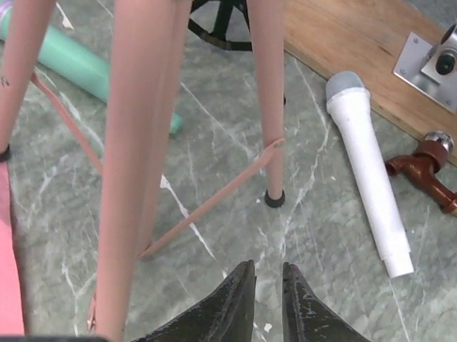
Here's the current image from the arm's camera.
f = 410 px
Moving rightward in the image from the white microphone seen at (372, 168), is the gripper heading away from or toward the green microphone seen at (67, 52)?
away from
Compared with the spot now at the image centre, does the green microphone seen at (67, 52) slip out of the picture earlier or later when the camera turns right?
earlier
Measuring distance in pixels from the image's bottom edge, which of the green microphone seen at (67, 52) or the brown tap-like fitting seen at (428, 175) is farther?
the green microphone
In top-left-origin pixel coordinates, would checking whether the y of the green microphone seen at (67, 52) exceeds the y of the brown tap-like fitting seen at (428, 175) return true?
no
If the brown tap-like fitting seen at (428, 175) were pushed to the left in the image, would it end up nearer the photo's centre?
yes
